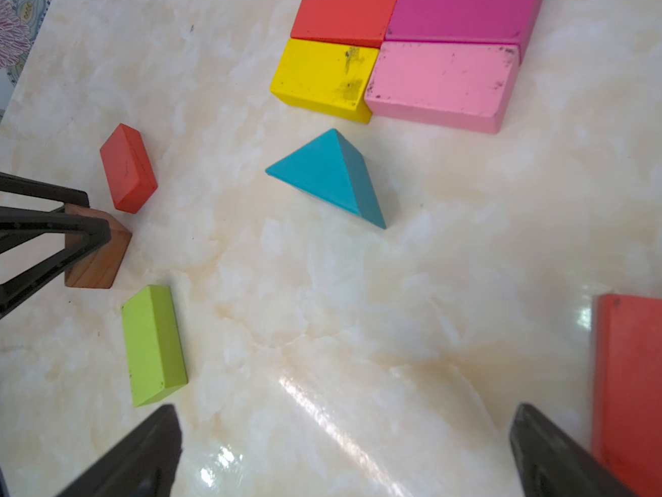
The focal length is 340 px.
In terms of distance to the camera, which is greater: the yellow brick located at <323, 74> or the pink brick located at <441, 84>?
yellow brick

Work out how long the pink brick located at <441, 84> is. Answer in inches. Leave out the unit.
2.4

